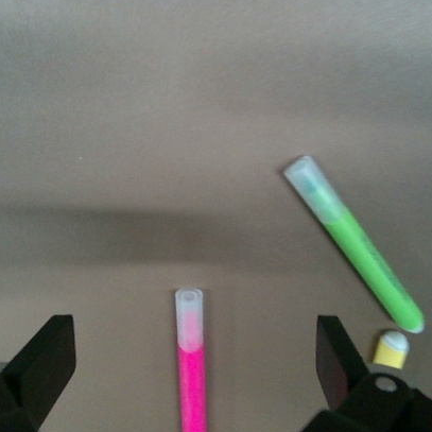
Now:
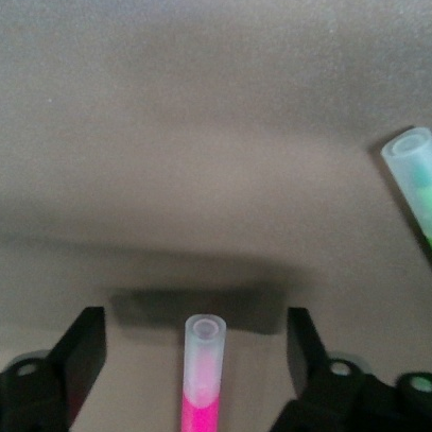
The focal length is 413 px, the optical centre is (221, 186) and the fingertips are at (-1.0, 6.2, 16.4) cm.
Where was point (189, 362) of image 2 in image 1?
[180, 319]
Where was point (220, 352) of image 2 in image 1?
[200, 310]
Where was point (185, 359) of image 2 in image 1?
[177, 317]
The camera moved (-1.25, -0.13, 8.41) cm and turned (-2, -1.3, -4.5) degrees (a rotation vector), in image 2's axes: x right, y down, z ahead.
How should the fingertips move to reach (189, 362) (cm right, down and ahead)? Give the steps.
Match in image 1: (180, 319)
Lens distortion: small
Corrected for the turn = (180, 319) rotated by (2, 1.3, 4.5) degrees = (180, 300)
Shift in y = 300 - 362 = -62 px
Pixels from centre = 300 - 186 = 114 px
Depth = (focal length * move down - pixels from centre * move ahead) / shift = (413 * (-0.13) - 114 * 8.41) / (-62) = (-53.69 - 958.74) / (-62) = -1012.43 / (-62) = 16.3 cm
Right of the camera = (x - centre x) * depth / focal length = (189 - 221) * 16.3 / 413 = -1.3 cm
Down from the camera = (y - centre y) * depth / focal length = (362 - 186) * 16.3 / 413 = 6.9 cm
Offset = (right, down, depth) - fingertips = (-1.3, 6.9, 16.3) - (-1.0, 6.2, 16.4) = (-0.3, 0.7, -0.1) cm
Would the fingertips close on that exact spot? yes
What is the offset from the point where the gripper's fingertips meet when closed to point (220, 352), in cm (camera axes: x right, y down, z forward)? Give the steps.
Match in image 1: (200, 310)
Lens distortion: small
Corrected for the turn = (200, 310) rotated by (2, 1.3, 4.5) degrees = (201, 293)
Shift in y = 293 - 352 = -59 px
Pixels from centre = 293 - 186 = 107 px
Depth = (focal length * move down - pixels from centre * move ahead) / shift = (413 * (-0.13) - 107 * 8.41) / (-59) = (-53.69 - 899.87) / (-59) = -953.56 / (-59) = 16.2 cm
Right of the camera = (x - centre x) * depth / focal length = (220 - 221) * 16.2 / 413 = 0.0 cm
Down from the camera = (y - centre y) * depth / focal length = (352 - 186) * 16.2 / 413 = 6.5 cm
Offset = (right, down, depth) - fingertips = (0.0, 6.5, 16.2) - (-1.0, 6.2, 16.4) = (1.0, 0.3, -0.2) cm
Would the fingertips close on that exact spot? yes
